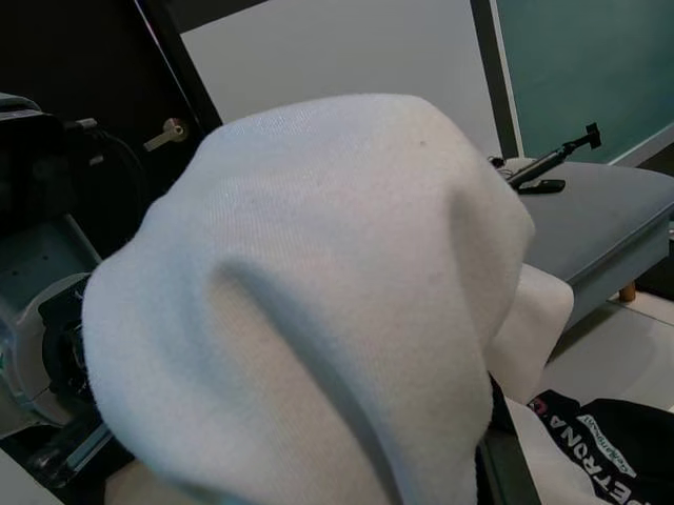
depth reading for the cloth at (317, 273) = 6.2 cm
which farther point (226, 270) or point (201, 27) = point (201, 27)
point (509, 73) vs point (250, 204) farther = point (509, 73)
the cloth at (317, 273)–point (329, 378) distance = 1.6 cm
